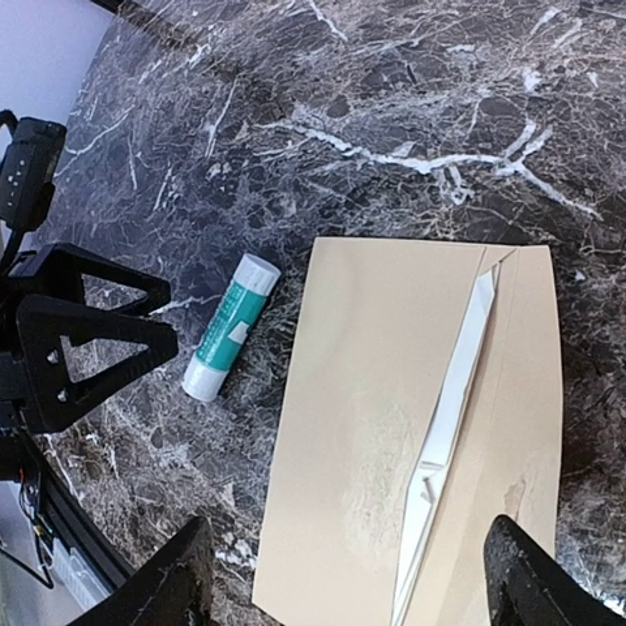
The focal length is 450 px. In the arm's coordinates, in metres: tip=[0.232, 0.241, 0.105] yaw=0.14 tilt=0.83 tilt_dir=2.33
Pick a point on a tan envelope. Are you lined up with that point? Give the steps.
Tan envelope: at (373, 431)
Spot straight below the gripper: (472, 477)
Gap right in the image ≈ -0.048 m
Gap up in the image ≈ 0.020 m
Image right, in the arm's axes = (cos(yaw), sin(yaw)) = (cos(0.14), sin(0.14)) = (0.990, 0.140)
Image up, in the arm's axes = (-sin(yaw), cos(yaw)) = (-0.140, 0.990)
Move = gap right × image right + gap up × image up = -0.048 × (0.990, 0.140) + 0.020 × (-0.140, 0.990) = (-0.050, 0.013) m
Target = tip + move = (0.232, 0.241) + (-0.050, 0.013) = (0.182, 0.254) m
Distance to move = √((-0.050)² + 0.013²) = 0.052 m
Lined up (within 0.02 m)? 0.052 ≥ 0.02, so no
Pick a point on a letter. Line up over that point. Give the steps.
Letter: at (458, 391)
Spot straight below the gripper: (472, 477)
Gap right in the image ≈ -0.006 m
Gap up in the image ≈ 0.036 m
Image right, in the arm's axes = (cos(yaw), sin(yaw)) = (cos(0.14), sin(0.14)) = (0.990, 0.140)
Image up, in the arm's axes = (-sin(yaw), cos(yaw)) = (-0.140, 0.990)
Move = gap right × image right + gap up × image up = -0.006 × (0.990, 0.140) + 0.036 × (-0.140, 0.990) = (-0.011, 0.035) m
Target = tip + move = (0.232, 0.241) + (-0.011, 0.035) = (0.221, 0.276) m
Distance to move = √((-0.011)² + 0.035²) = 0.037 m
Lined up before moving (within 0.02 m)? 0.037 ≥ 0.02, so no
